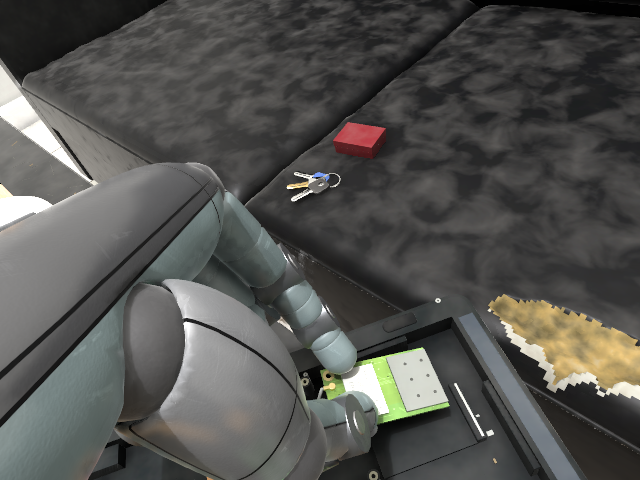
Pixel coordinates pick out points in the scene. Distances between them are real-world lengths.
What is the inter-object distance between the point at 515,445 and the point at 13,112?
6.517 feet

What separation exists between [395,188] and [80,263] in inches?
19.19

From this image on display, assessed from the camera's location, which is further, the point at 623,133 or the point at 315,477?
the point at 623,133

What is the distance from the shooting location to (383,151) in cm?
59.7

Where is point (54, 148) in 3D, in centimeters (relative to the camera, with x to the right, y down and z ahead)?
(-91.5, -31.5, 156.9)

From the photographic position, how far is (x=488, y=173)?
0.530 meters

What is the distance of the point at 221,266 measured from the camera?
17.1cm

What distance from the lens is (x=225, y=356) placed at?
8.9 centimetres

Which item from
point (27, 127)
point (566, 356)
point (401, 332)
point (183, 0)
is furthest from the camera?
point (27, 127)

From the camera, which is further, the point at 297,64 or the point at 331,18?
the point at 331,18

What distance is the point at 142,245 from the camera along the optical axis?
0.304ft

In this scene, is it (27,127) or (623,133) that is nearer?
(623,133)

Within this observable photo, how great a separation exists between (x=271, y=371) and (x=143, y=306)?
0.101ft

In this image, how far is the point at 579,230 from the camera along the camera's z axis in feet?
1.483

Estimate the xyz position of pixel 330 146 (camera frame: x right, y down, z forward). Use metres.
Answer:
(0.015, -0.131, 0.635)

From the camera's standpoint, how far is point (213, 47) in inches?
36.52

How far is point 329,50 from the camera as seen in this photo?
819 mm

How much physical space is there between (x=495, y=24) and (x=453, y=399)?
747mm

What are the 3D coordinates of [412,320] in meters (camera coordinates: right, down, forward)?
(0.048, 0.042, 0.237)

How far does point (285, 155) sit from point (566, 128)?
0.365 meters

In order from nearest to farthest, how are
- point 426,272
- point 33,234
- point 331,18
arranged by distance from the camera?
point 33,234
point 426,272
point 331,18

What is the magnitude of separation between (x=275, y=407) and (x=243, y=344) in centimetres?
1.7

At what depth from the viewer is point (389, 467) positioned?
20.2cm
